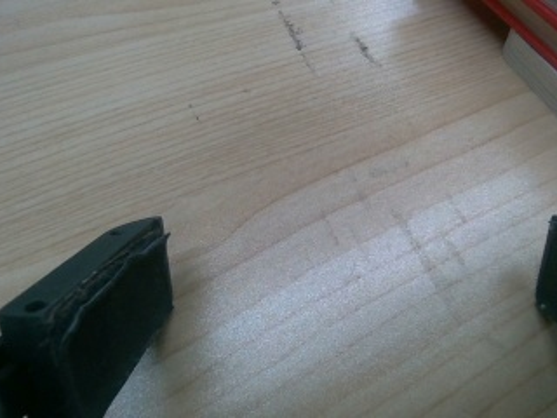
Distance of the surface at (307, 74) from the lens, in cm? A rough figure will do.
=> Approximately 13cm.
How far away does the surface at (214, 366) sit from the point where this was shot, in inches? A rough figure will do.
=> Its depth is about 4in.
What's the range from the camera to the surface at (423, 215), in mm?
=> The surface at (423, 215) sits about 104mm away.
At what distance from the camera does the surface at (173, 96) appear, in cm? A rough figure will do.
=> 13cm from the camera.
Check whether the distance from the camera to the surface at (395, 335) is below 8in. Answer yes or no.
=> yes
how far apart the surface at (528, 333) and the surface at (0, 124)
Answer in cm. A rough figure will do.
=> About 17cm, straight-line.
